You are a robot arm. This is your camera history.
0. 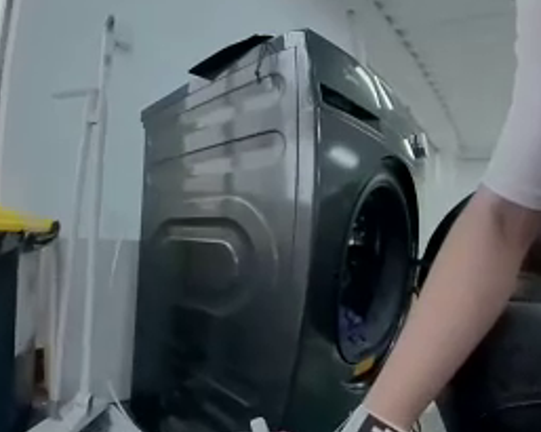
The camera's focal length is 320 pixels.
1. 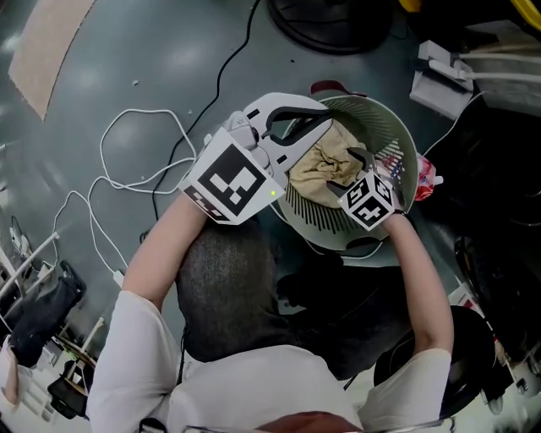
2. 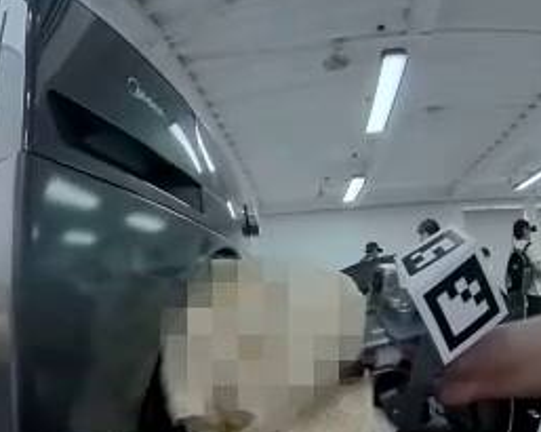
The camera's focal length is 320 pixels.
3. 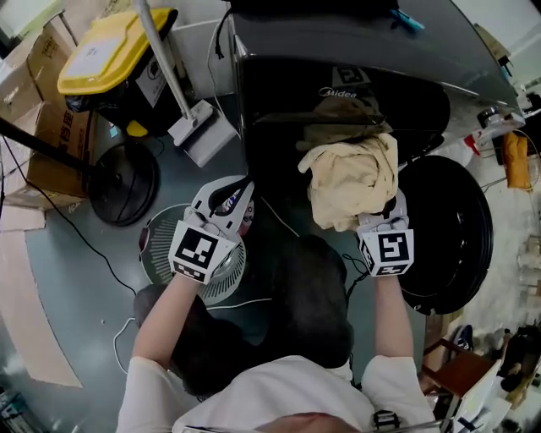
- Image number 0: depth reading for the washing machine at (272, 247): 50cm
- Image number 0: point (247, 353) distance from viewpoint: 51cm
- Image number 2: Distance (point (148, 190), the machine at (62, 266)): 9cm
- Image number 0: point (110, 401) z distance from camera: 69cm
